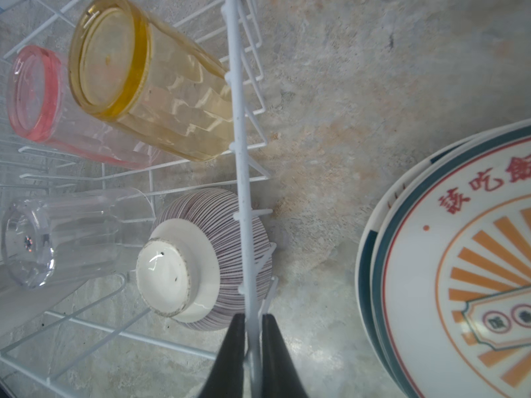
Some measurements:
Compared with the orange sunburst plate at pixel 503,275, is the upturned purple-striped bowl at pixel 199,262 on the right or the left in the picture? Left.
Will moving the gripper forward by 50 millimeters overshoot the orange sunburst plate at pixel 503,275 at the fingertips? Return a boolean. True
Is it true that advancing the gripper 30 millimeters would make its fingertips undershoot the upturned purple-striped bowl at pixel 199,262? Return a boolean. True
